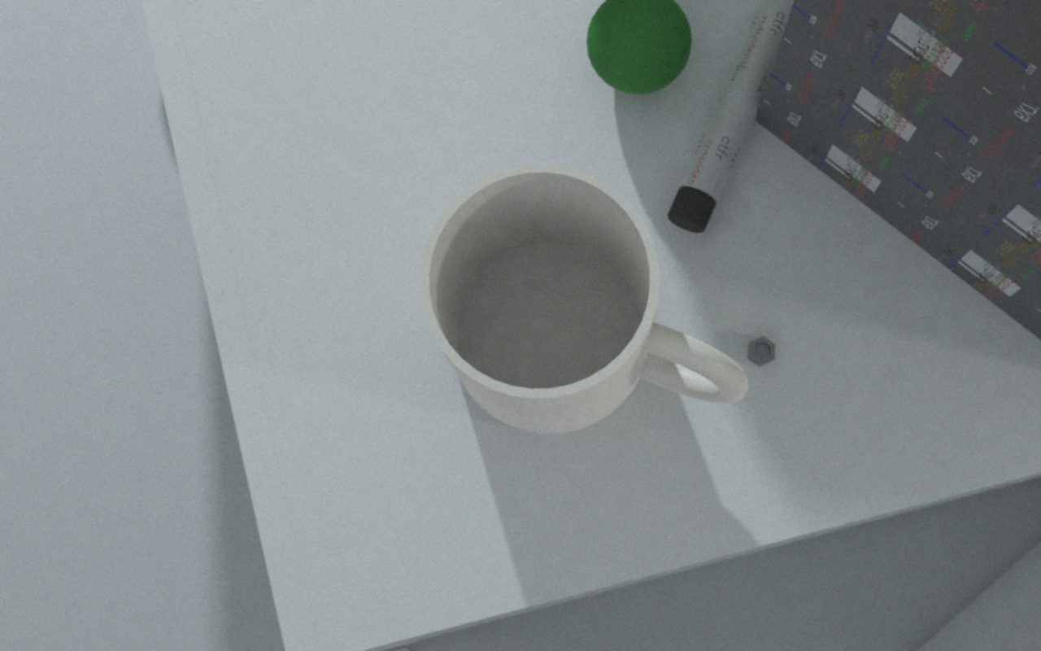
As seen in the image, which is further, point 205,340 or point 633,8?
point 205,340

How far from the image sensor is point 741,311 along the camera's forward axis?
563 mm

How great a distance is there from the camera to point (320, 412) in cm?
56.5

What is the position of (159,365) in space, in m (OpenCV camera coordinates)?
(-0.210, 0.023, 0.865)

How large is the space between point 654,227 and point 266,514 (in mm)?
183

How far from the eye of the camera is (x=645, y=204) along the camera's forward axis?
1.879ft

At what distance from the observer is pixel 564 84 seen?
0.583 meters

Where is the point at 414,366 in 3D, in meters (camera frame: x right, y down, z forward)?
(-0.040, 0.016, 0.566)

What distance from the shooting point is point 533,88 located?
22.98 inches

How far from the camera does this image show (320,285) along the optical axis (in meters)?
0.574

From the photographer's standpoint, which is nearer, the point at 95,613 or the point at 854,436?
the point at 854,436

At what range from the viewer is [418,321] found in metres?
0.569

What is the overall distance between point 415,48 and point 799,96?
15.7 cm

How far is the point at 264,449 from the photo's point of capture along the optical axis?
563 mm

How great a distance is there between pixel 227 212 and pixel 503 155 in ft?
0.361

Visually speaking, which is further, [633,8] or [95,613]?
[95,613]

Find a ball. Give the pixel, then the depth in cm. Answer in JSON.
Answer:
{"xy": [638, 44], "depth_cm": 54.5}

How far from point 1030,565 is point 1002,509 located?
0.172 feet
